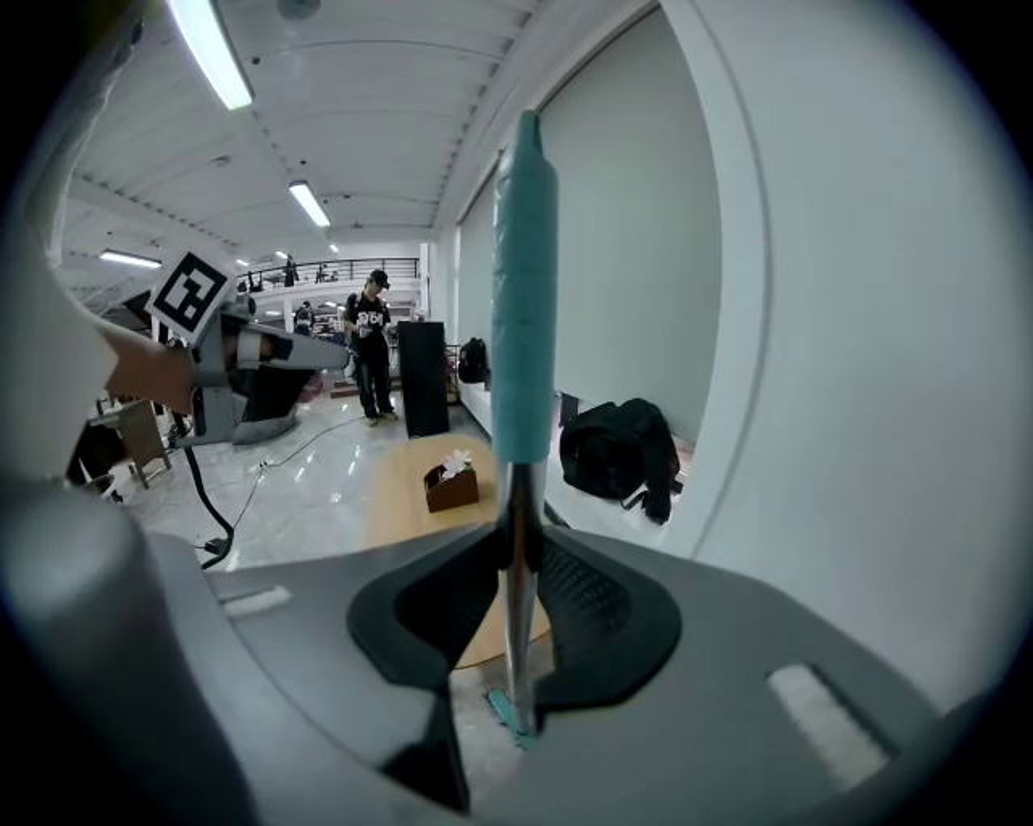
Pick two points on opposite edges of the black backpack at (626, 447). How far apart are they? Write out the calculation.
True size ≈ 34.4 cm
Endpoints: (606, 497), (646, 401)
Size in pixels = √((646 − 606)² + (497 − 401)²) = 104 px
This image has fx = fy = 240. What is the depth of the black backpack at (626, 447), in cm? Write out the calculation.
Distance = focal length × true size ÷ size in pixels = 240 × 34.4 ÷ 104 = 79.4 cm
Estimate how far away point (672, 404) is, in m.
0.765
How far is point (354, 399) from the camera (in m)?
3.351
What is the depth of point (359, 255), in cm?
489.1
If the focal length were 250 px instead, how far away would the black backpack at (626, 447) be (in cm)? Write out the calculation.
Distance = focal length × true size ÷ size in pixels = 250 × 34.4 ÷ 104 = 82.7 cm
